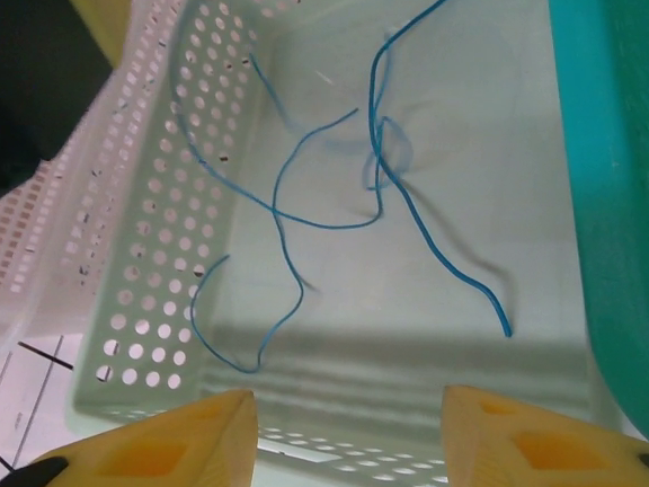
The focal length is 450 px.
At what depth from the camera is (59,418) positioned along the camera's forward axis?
0.392 m

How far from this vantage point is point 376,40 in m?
0.312

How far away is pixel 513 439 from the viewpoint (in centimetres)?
6.7

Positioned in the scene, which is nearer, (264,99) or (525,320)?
(525,320)

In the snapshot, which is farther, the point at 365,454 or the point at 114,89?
the point at 114,89

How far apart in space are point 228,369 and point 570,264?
0.691ft

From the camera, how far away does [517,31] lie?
24.7cm

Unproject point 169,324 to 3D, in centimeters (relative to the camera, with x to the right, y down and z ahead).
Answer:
(-9.9, 5.1, 28.6)

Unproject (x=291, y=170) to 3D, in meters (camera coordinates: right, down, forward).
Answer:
(-0.024, -0.052, 0.319)

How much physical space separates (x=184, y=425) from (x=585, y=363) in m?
0.164

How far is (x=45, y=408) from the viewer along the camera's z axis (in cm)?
41.0

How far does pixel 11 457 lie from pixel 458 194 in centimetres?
46.1

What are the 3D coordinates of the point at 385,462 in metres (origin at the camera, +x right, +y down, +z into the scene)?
(0.024, 0.086, 0.172)

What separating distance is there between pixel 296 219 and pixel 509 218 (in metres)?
0.137

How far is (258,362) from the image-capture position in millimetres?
277

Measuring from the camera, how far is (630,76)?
4.52 inches

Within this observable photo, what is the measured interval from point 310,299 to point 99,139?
0.171m

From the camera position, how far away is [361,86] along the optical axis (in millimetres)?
306

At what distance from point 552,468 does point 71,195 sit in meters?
0.290

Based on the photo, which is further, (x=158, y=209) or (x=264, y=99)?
(x=264, y=99)

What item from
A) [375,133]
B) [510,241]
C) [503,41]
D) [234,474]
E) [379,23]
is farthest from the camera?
[379,23]

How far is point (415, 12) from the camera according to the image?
0.299 meters

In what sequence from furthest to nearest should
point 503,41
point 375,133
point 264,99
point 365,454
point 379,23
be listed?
1. point 264,99
2. point 379,23
3. point 375,133
4. point 503,41
5. point 365,454
